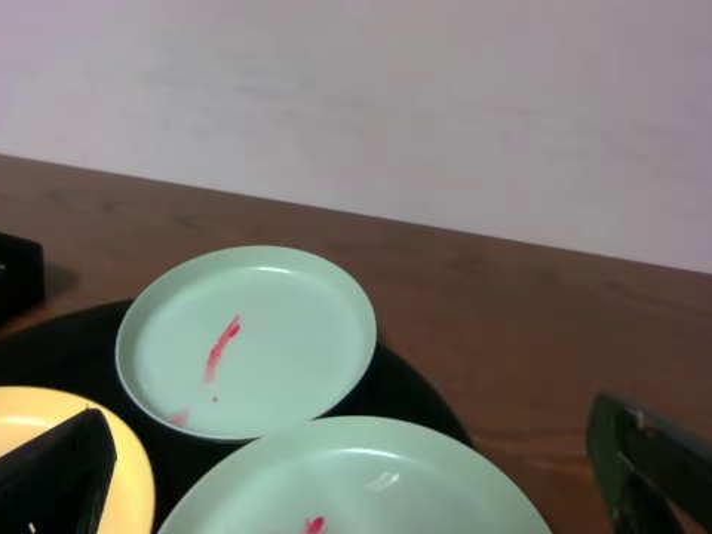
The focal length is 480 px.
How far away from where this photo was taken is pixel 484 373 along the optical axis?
378 mm

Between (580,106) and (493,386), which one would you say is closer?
(493,386)

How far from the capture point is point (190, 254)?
49.5cm

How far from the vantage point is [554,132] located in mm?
515

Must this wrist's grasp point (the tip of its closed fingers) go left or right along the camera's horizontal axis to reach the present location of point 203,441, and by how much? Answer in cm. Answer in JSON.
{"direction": "left", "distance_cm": 8.8}

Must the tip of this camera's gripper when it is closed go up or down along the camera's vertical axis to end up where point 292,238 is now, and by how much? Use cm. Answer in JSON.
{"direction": "up", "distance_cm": 6.7}

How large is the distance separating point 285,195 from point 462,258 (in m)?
0.241

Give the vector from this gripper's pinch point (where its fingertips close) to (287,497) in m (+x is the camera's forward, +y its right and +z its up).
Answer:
(0.160, -0.033, -0.089)

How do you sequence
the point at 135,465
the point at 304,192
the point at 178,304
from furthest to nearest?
the point at 304,192 → the point at 178,304 → the point at 135,465

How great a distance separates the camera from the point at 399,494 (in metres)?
0.260

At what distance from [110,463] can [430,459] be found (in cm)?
20.7

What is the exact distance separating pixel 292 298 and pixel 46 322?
0.185 metres

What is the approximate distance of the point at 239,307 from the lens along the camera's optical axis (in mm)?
374

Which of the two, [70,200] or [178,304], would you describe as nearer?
[178,304]

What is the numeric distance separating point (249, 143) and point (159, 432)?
15.90 inches

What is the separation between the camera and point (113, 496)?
24.6cm

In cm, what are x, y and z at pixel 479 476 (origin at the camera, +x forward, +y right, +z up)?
(25.3, 6.4, -10.9)

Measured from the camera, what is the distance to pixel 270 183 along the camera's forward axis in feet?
2.035

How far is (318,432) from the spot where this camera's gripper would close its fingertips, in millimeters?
193

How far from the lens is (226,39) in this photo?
21.58 inches

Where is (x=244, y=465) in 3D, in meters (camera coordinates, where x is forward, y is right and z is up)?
(0.259, -0.061, -0.108)

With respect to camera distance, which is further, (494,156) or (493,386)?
(494,156)

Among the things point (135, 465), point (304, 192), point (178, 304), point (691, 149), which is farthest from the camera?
point (304, 192)

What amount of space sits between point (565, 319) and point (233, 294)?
0.989 feet

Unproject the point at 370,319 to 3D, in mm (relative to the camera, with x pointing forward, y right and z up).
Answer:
(347, 10, -38)

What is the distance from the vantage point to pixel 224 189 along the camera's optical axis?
640 millimetres

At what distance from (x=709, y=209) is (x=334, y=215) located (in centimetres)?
40.8
